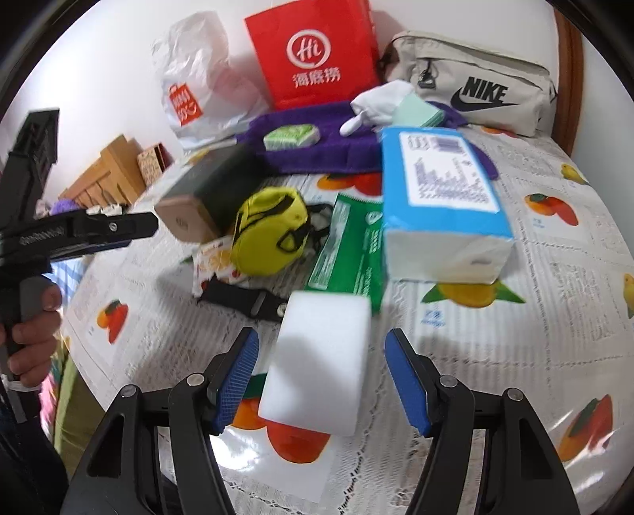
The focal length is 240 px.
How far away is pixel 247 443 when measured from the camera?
4.84 inches

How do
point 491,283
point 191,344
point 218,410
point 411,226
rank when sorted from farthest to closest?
point 191,344, point 491,283, point 411,226, point 218,410

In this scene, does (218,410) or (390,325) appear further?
(390,325)

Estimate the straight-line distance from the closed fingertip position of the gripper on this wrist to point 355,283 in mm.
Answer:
57

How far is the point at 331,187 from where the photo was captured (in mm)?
265

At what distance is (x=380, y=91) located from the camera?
27.6 cm

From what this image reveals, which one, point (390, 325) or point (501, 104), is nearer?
point (390, 325)

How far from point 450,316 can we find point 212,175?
0.253 m

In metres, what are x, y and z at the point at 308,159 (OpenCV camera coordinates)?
(-0.016, -0.131, 0.271)

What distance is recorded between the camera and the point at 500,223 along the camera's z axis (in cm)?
12.2

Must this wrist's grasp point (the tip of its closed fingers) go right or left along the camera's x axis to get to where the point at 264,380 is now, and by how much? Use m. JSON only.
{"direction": "left", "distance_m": 0.041}

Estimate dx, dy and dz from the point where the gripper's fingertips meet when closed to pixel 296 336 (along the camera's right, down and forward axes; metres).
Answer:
(-0.016, 0.001, 0.003)

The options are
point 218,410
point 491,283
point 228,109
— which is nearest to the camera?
point 218,410

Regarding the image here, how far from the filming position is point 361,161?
25.7 cm

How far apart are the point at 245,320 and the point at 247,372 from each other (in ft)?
0.296

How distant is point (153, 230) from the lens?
145 mm

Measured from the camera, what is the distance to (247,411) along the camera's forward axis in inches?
5.41

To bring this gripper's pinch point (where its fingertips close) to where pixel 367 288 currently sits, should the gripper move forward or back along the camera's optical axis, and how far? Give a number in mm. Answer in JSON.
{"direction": "forward", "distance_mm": 43}

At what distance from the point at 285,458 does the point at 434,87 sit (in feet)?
1.730

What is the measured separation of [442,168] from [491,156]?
0.670 feet

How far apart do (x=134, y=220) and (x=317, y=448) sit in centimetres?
18.7

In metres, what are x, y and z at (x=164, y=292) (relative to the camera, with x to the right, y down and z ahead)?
(-0.168, 0.025, 0.221)

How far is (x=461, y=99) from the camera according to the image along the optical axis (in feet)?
0.987

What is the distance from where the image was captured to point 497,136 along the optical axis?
0.300m

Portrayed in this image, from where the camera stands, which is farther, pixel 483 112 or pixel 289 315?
pixel 483 112

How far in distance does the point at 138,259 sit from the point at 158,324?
140 millimetres

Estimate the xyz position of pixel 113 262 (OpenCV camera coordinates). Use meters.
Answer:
(-0.338, -0.012, 0.289)
